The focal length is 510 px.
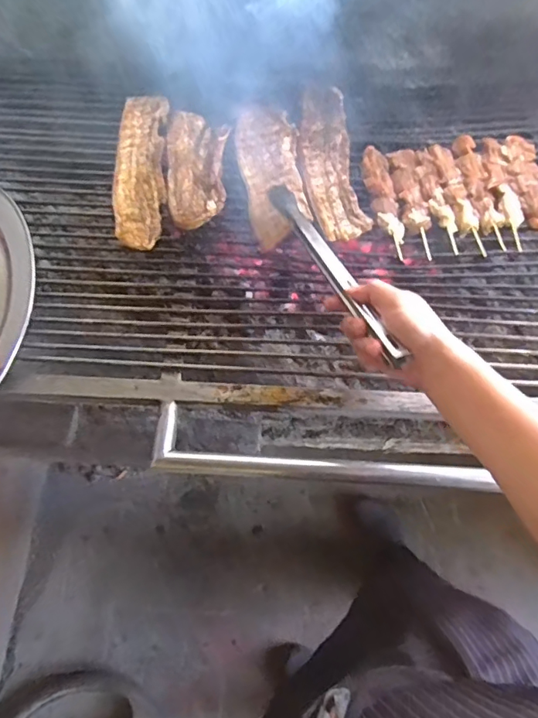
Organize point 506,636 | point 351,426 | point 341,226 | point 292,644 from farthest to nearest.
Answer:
point 292,644, point 351,426, point 341,226, point 506,636

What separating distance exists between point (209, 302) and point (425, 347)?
0.298 metres

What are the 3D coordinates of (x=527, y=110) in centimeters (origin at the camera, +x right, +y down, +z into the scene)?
(41.3, -39.7, 81.2)

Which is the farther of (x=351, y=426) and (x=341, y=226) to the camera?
(x=351, y=426)

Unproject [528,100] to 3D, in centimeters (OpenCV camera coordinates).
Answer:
(41.1, -41.0, 80.5)

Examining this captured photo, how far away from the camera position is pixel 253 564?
53.93 inches

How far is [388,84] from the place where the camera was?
804 millimetres

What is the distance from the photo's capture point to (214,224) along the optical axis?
70.5 cm

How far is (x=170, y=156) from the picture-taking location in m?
0.756

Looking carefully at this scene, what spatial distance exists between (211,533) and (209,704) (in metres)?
0.401

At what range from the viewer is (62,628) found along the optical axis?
1332mm

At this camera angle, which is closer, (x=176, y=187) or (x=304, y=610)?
(x=176, y=187)

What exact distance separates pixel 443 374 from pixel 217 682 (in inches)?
46.25

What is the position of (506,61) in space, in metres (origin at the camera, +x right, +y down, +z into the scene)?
(0.367, -0.459, 0.785)

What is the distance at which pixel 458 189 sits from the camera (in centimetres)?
69.5

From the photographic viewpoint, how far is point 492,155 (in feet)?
2.378

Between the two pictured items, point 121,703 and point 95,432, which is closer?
point 95,432

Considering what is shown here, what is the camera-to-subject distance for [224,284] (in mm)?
674

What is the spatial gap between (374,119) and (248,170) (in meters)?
0.235

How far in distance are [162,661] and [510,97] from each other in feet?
4.740

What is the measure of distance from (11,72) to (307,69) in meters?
0.493

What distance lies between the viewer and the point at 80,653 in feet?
4.320

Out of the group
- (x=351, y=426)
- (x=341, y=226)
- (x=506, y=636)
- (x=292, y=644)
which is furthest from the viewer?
(x=292, y=644)
